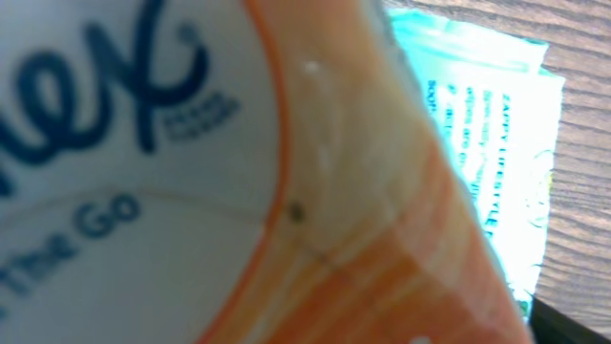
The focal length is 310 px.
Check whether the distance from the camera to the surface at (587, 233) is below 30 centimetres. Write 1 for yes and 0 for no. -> 1
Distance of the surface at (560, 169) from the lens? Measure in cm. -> 18.3 centimetres
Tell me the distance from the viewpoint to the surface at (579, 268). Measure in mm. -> 199 millimetres
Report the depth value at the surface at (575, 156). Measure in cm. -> 18.3 centimetres
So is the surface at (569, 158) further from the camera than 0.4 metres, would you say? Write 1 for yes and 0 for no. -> 0
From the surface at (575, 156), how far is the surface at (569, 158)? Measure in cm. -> 0.4 centimetres
